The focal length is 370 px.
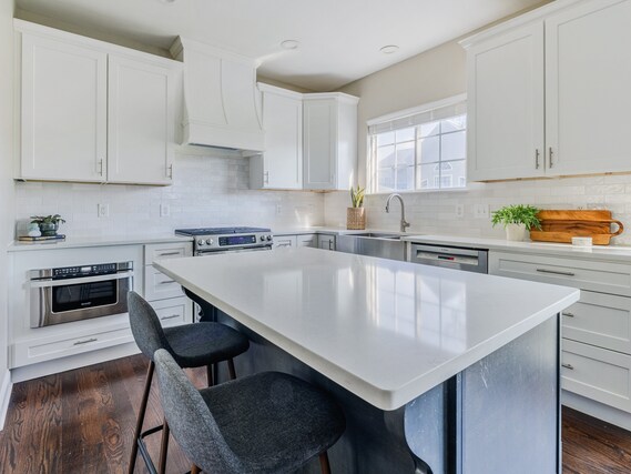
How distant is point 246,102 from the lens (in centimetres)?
366

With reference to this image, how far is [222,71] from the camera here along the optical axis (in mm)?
3495

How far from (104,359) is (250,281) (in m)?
2.28

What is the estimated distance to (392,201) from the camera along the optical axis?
3975 millimetres

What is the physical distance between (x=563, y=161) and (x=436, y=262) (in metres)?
1.05

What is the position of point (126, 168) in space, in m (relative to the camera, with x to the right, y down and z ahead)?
(-1.58, -0.57, 3.03)

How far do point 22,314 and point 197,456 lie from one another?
8.14 feet

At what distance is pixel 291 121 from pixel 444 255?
2.33 meters

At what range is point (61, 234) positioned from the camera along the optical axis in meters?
2.90

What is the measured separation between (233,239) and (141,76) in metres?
1.59

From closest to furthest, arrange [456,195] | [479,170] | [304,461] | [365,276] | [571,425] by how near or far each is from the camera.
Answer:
[304,461] < [365,276] < [571,425] < [479,170] < [456,195]

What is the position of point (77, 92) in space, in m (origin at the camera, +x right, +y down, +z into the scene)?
(-1.84, -1.11, 2.79)

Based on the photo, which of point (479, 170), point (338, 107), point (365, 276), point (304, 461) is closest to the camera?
point (304, 461)

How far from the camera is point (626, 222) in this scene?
2354 millimetres

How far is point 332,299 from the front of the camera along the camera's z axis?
1.05m

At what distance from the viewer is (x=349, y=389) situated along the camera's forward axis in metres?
0.59

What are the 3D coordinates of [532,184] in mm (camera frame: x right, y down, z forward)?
(1649, -397, 2803)

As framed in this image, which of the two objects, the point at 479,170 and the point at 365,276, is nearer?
the point at 365,276

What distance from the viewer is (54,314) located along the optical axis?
2.56 metres

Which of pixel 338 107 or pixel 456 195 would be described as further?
pixel 338 107

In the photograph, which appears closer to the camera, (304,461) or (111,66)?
(304,461)

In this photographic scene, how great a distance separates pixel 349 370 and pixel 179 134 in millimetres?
3232

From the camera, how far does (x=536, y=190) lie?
2.78 metres
